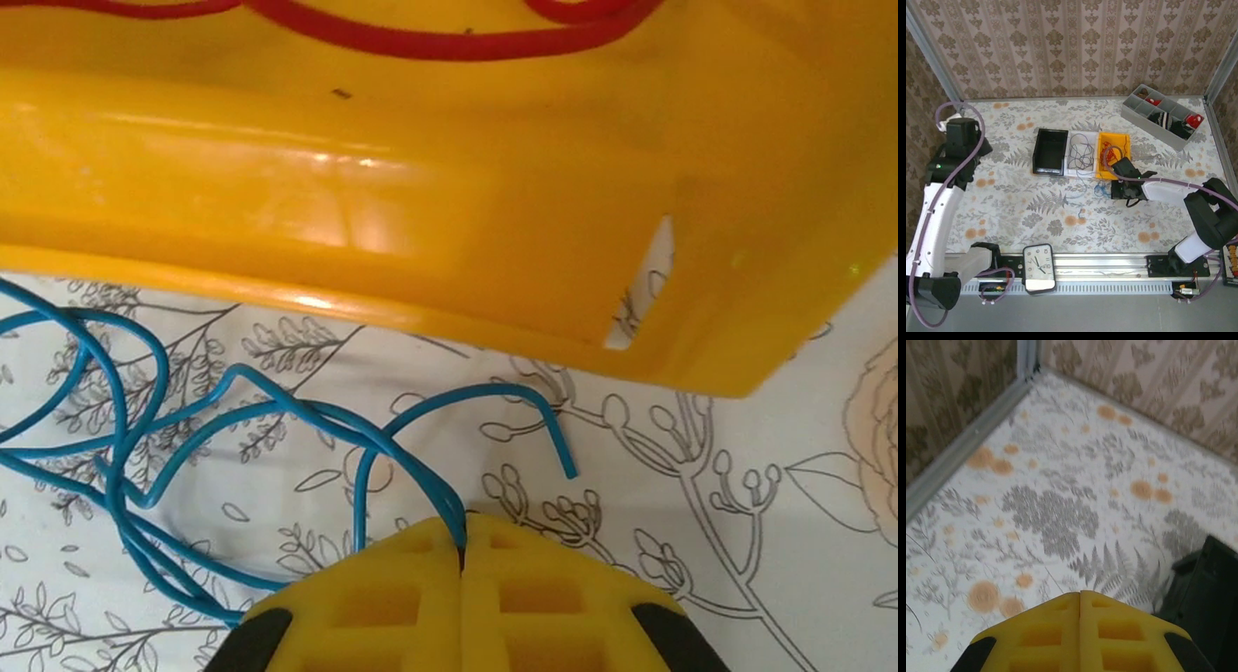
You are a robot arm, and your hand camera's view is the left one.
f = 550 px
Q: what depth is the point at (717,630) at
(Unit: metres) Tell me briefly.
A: Maybe 0.089 m.
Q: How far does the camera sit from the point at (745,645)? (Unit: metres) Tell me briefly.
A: The point at (745,645) sits about 0.089 m away.
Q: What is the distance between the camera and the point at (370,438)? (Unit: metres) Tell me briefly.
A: I'd estimate 0.094 m.
